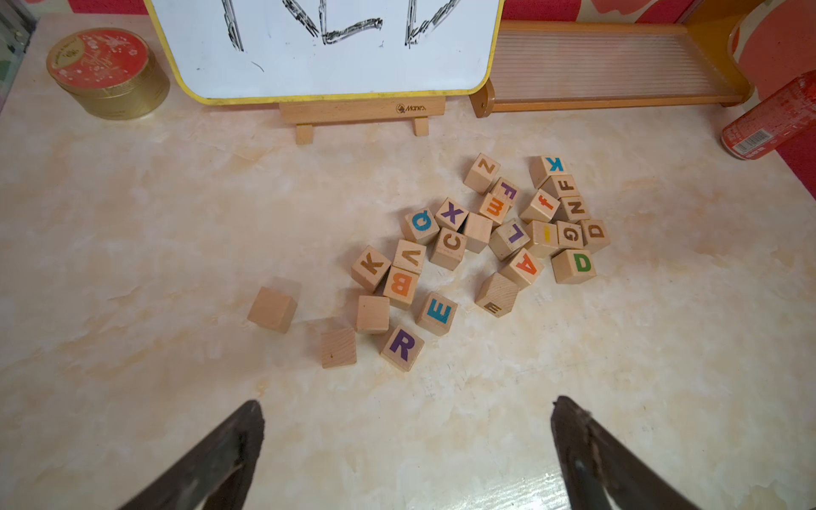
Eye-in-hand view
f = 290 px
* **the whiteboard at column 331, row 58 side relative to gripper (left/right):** Left
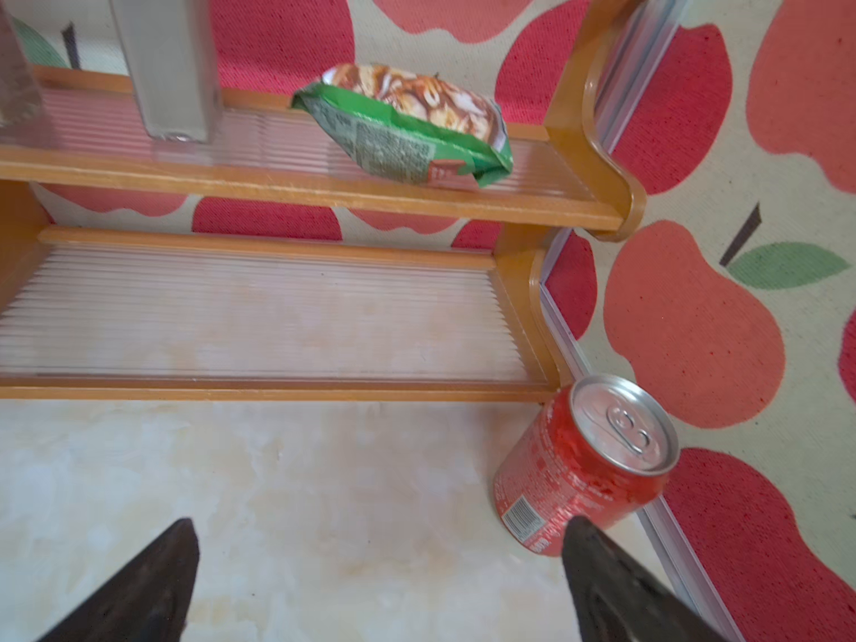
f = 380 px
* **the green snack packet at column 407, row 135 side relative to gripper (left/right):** Right
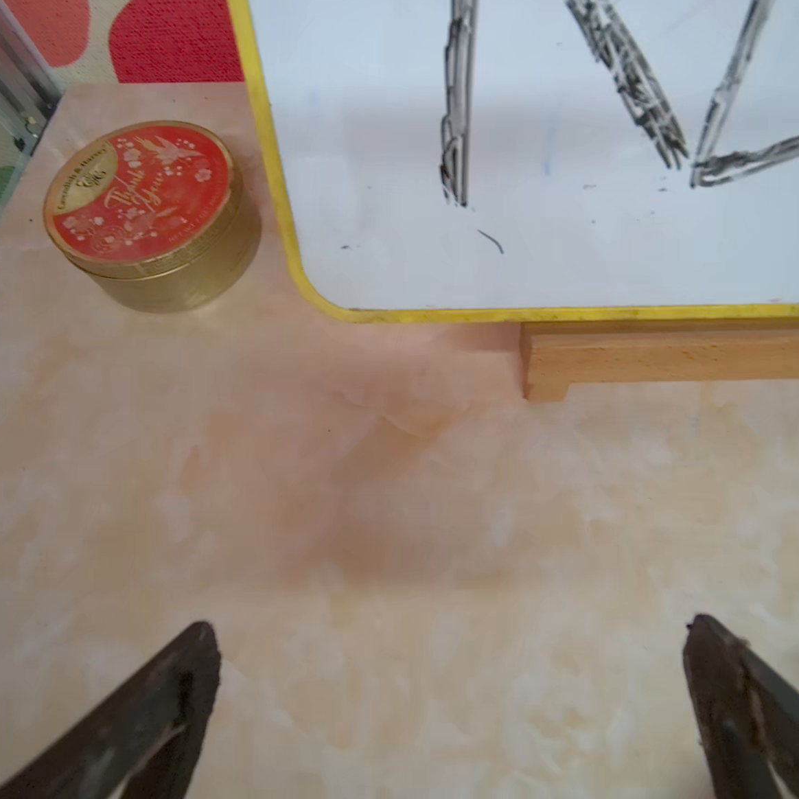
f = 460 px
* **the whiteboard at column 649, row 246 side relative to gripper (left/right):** Right
